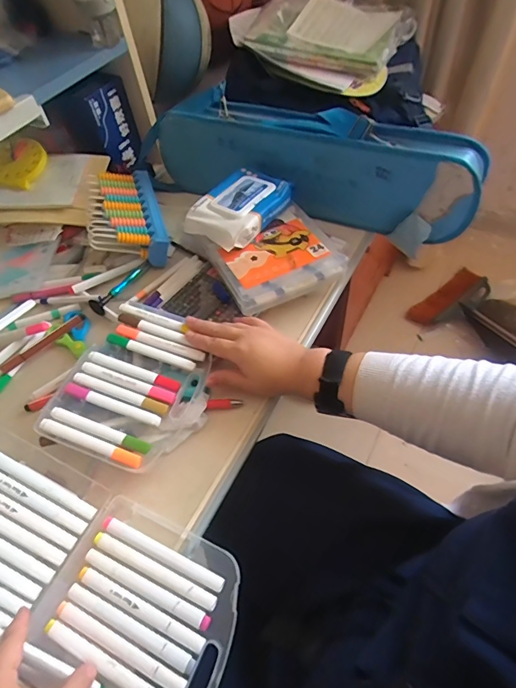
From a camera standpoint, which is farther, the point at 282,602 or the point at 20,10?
the point at 20,10

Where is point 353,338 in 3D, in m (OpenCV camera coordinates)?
(0.286, -0.016, 1.236)

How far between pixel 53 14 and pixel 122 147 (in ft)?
0.709

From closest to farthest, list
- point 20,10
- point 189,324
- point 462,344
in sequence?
1. point 189,324
2. point 20,10
3. point 462,344

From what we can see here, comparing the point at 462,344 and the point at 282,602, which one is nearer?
the point at 282,602

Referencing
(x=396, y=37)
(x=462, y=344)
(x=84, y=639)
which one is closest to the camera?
(x=84, y=639)

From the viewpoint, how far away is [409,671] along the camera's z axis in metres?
0.210

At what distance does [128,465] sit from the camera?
0.448 m

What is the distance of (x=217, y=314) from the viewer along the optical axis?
56.9 centimetres

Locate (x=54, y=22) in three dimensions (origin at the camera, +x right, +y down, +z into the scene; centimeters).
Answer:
(-34.1, -53.7, 69.3)

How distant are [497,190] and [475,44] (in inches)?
18.89

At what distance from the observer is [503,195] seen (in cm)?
134.0

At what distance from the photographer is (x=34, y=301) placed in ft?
2.073

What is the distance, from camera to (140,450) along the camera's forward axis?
458mm

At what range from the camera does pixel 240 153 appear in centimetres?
65.1

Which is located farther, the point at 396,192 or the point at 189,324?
the point at 396,192

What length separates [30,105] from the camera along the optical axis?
551 millimetres

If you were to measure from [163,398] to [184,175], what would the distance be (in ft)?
1.443

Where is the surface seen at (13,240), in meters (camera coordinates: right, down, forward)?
(-0.427, -0.181, 0.724)

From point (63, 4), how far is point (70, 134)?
0.188 m

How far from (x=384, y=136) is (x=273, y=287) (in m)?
0.262

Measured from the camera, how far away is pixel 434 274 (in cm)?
136.4

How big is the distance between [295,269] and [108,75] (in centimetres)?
49.4
